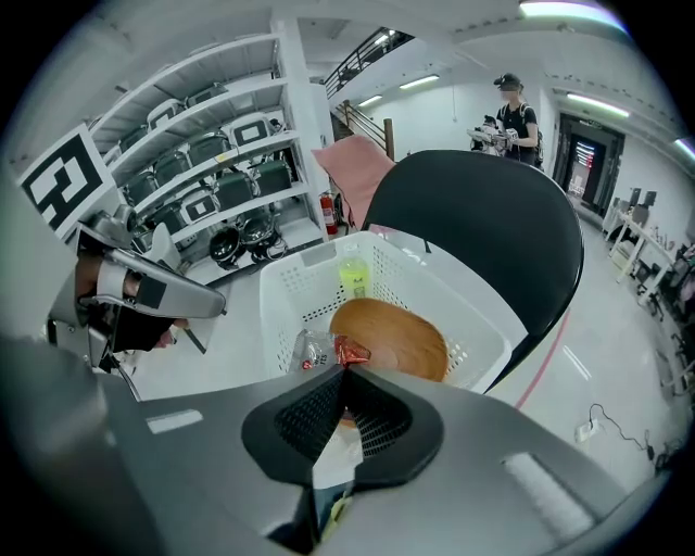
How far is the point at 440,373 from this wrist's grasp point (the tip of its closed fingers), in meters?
0.200

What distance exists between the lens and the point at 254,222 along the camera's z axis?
4.363 feet

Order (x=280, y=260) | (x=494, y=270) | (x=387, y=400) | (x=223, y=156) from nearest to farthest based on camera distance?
(x=387, y=400), (x=494, y=270), (x=280, y=260), (x=223, y=156)

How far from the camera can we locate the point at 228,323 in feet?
3.393

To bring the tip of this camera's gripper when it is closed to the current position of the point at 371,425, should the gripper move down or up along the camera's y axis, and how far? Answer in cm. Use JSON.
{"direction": "down", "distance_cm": 3.1}

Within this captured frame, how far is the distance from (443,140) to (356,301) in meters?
4.806

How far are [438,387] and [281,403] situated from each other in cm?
7.8

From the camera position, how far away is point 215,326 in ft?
3.343

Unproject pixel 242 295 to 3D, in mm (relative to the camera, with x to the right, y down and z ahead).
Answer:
(-876, 110, 1225)

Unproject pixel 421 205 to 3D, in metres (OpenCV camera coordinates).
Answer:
(0.144, -0.150, 0.287)

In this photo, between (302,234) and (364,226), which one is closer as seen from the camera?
(364,226)

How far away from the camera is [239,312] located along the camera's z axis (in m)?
1.101

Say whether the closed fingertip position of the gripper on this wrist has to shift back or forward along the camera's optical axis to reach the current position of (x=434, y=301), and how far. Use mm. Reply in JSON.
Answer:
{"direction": "forward", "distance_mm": 130}

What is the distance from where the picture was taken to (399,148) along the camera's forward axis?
404.7cm

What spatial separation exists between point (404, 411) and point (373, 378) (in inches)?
0.92

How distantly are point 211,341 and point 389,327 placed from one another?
125.4 cm

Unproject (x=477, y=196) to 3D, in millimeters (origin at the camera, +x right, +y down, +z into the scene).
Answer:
(199, -134, 197)

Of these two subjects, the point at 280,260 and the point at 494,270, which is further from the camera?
the point at 280,260

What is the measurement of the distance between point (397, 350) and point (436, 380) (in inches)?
4.27

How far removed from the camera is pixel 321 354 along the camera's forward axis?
0.122 meters

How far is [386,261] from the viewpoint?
331 mm

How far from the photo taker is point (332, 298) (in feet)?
1.402

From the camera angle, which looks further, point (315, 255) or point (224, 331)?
point (224, 331)

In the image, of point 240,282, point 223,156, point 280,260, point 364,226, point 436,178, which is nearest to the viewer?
point 436,178

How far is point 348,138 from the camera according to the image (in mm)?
589

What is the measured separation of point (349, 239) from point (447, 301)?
0.777ft

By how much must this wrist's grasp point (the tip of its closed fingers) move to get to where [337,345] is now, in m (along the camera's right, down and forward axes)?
(-0.001, -0.005, 0.013)
